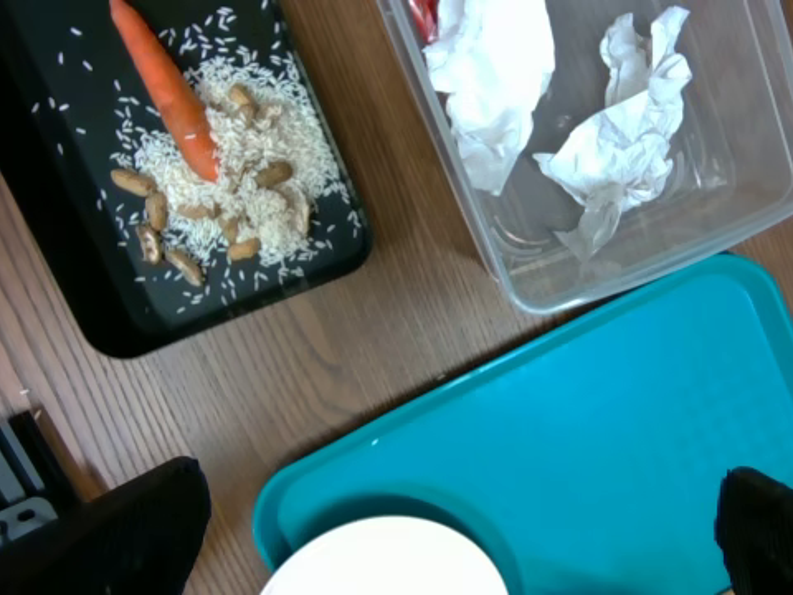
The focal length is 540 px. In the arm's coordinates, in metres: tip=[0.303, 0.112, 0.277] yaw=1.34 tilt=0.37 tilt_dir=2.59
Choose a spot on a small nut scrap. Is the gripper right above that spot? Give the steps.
Small nut scrap: pixel (134, 182)
Where the gripper would land: (416, 303)
Offset right in the picture ≈ -0.180 m
Offset up in the picture ≈ 0.080 m
Picture right, in the arm's axes = (cos(yaw), sin(yaw)) = (cos(1.34), sin(1.34)) = (0.229, 0.973)
Picture up, in the arm's axes = (-sin(yaw), cos(yaw)) = (-0.973, 0.229)
Move = offset right × picture right + offset up × picture up = -0.180 × (0.229, 0.973) + 0.080 × (-0.973, 0.229) = (-0.119, -0.157) m
Goal = tip + move = (0.303, 0.112) + (-0.119, -0.157) = (0.184, -0.045) m
Length of the move = √((-0.119)² + (-0.157)²) = 0.197 m
Lined up (within 0.02 m)? 0.197 ≥ 0.02, so no
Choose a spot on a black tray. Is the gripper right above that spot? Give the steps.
Black tray: pixel (2, 38)
Where the gripper would land: (416, 303)
Offset right in the picture ≈ -0.255 m
Offset up in the picture ≈ 0.166 m
Picture right, in the arm's axes = (cos(yaw), sin(yaw)) = (cos(1.34), sin(1.34)) = (0.229, 0.973)
Picture up, in the arm's axes = (-sin(yaw), cos(yaw)) = (-0.973, 0.229)
Move = offset right × picture right + offset up × picture up = -0.255 × (0.229, 0.973) + 0.166 × (-0.973, 0.229) = (-0.220, -0.210) m
Goal = tip + move = (0.303, 0.112) + (-0.220, -0.210) = (0.083, -0.098) m
Length of the move = √((-0.220)² + (-0.210)²) = 0.304 m
Lined up (within 0.02 m)? 0.304 ≥ 0.02, so no
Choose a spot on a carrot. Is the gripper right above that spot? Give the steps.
Carrot: pixel (177, 104)
Where the gripper would land: (416, 303)
Offset right in the picture ≈ -0.144 m
Offset up in the picture ≈ 0.124 m
Picture right, in the arm's axes = (cos(yaw), sin(yaw)) = (cos(1.34), sin(1.34)) = (0.229, 0.973)
Picture up, in the arm's axes = (-sin(yaw), cos(yaw)) = (-0.973, 0.229)
Move = offset right × picture right + offset up × picture up = -0.144 × (0.229, 0.973) + 0.124 × (-0.973, 0.229) = (-0.154, -0.112) m
Goal = tip + move = (0.303, 0.112) + (-0.154, -0.112) = (0.149, 0.000) m
Length of the move = √((-0.154)² + (-0.112)²) = 0.190 m
Lined up (within 0.02 m)? 0.190 ≥ 0.02, so no
